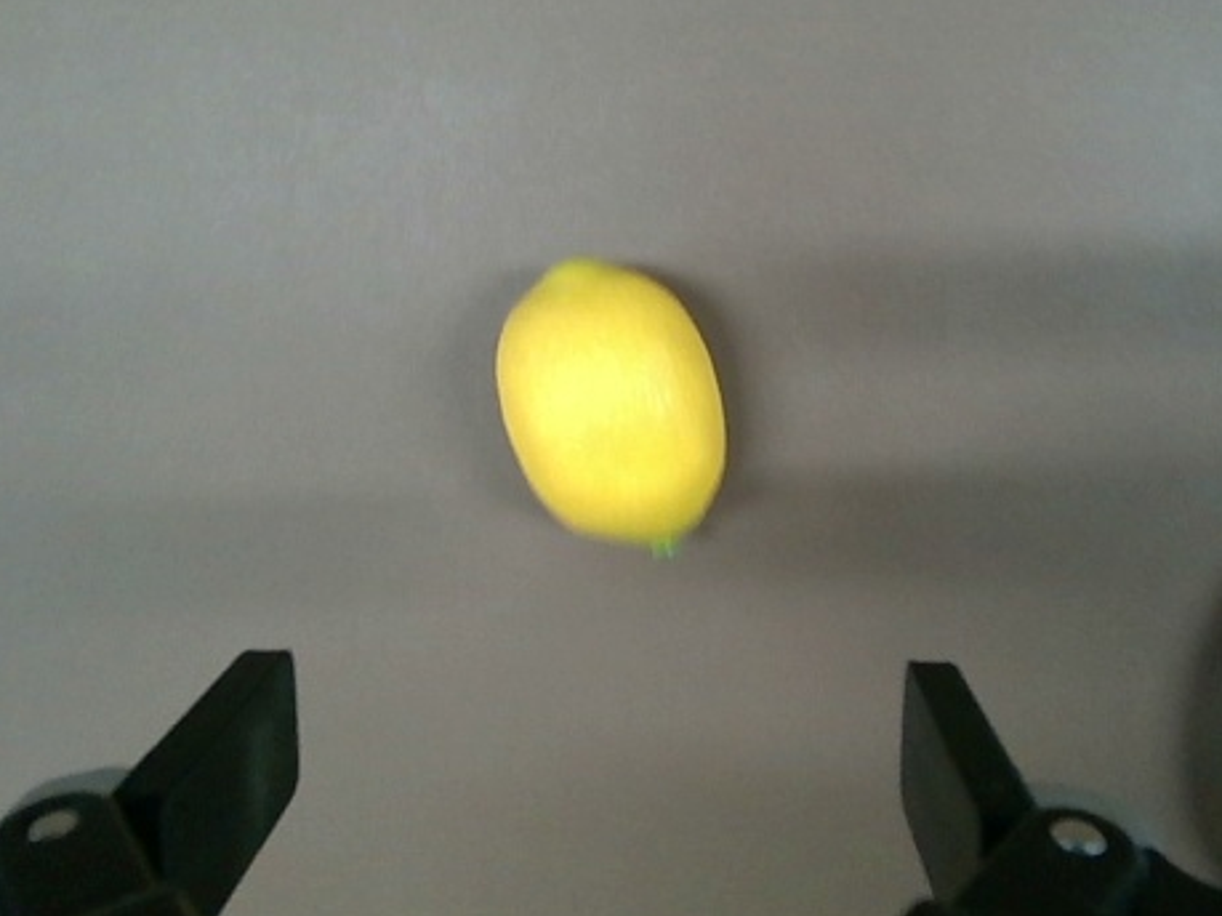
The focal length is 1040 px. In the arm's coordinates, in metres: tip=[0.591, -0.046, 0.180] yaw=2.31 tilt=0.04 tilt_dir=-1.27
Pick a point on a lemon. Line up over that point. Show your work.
Lemon: at (608, 403)
Where the gripper would land: (646, 511)
Offset right in the image ~ -0.009 m
Offset up in the image ~ 0.031 m
Image right, in the arm's axes = (cos(yaw), sin(yaw)) = (cos(2.31), sin(2.31)) = (-0.674, 0.739)
Image up, in the arm's axes = (-sin(yaw), cos(yaw)) = (-0.739, -0.674)
Move = offset right * image right + offset up * image up = -0.009 * (-0.674, 0.739) + 0.031 * (-0.739, -0.674) = (-0.017, -0.028) m
Goal = tip + move = (0.591, -0.046) + (-0.017, -0.028) = (0.574, -0.074) m
Length of the move = sqrt((-0.017)**2 + (-0.028)**2) = 0.033 m
Lined up to begin with (within 0.02 m)? 0.033 >= 0.02, so no
